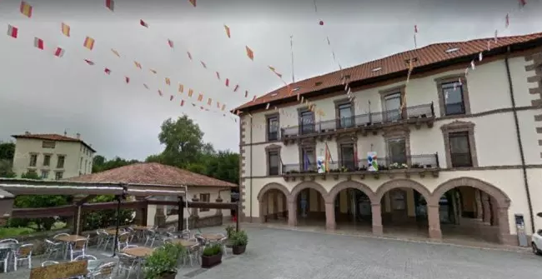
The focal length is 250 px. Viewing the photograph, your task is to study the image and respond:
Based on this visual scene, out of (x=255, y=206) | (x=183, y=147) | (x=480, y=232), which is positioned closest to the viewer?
(x=480, y=232)

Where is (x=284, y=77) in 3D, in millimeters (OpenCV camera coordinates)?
(625, -2828, 11377)

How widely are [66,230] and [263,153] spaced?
11784mm

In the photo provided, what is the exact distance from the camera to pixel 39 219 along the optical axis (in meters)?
14.1

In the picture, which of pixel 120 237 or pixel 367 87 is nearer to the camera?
pixel 120 237

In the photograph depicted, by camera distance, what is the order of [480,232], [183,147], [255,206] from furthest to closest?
[183,147]
[255,206]
[480,232]

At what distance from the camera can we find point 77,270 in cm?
548

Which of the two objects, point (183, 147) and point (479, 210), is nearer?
point (479, 210)

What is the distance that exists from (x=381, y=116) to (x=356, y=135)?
1.77 metres

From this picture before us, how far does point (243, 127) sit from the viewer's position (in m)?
20.1

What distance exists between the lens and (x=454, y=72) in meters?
12.7

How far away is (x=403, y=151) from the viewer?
14019 millimetres

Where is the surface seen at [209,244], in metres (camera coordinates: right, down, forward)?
(-2.42, 4.15, 9.94)

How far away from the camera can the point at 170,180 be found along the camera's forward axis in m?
17.1

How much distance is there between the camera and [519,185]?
10950 millimetres

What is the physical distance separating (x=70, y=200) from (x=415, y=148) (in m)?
21.7

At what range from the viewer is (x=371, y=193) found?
14.1 meters

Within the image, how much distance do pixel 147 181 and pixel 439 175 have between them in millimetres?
16408

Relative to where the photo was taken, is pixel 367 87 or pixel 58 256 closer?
pixel 58 256

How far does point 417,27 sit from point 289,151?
1095cm

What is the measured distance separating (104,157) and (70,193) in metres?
76.0

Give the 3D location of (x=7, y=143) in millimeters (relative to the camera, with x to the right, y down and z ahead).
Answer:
(-44933, 706, 43161)

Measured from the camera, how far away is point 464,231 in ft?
48.2
